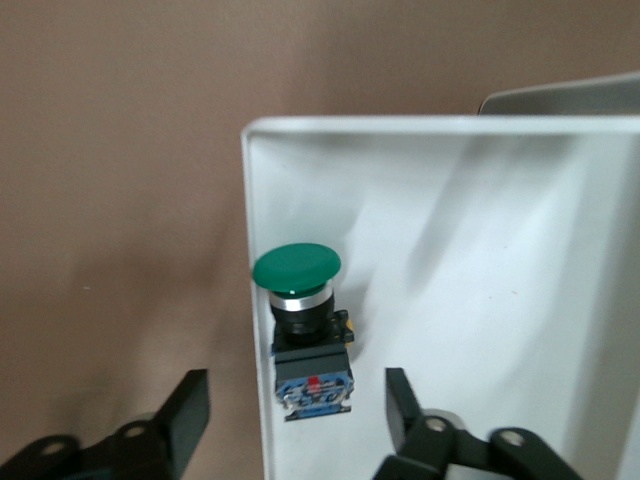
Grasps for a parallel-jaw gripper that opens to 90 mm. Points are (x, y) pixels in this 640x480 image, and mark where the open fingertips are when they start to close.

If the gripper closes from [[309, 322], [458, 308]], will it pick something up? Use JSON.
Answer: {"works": false, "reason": "finger_hits_object"}

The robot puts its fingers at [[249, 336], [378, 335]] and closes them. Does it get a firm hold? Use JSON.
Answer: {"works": true}

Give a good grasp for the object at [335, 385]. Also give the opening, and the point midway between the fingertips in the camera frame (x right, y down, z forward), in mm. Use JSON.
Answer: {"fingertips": [[253, 332], [371, 317]], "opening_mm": 61, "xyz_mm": [-6, 42, 196]}

